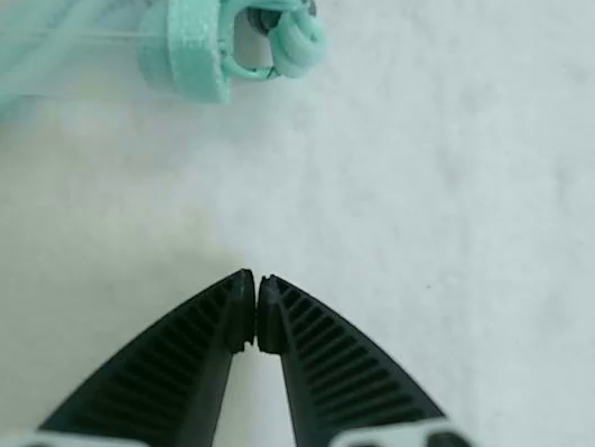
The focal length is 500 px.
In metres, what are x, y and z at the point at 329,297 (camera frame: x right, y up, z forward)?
(0.010, -0.022, 0.152)

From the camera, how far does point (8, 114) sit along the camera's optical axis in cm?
14.8

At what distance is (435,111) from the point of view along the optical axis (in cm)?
16.0

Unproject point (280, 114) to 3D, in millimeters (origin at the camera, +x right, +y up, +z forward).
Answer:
(-5, 34, 158)

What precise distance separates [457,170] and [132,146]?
0.100 meters

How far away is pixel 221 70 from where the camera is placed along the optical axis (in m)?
0.123

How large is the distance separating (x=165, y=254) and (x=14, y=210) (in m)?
0.045

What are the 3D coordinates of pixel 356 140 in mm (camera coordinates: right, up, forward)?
(19, 26, 159)

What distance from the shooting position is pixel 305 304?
0.392ft

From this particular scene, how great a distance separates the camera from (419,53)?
0.164 meters

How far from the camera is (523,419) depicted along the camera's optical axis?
154mm

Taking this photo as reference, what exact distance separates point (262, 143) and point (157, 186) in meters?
0.034

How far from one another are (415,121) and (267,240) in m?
0.060

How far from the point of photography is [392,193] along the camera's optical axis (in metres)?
0.158

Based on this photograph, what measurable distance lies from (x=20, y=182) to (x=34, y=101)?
25 mm

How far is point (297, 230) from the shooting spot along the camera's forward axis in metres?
0.154

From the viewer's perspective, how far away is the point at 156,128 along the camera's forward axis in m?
0.153

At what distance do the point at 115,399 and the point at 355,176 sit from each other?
3.81 inches
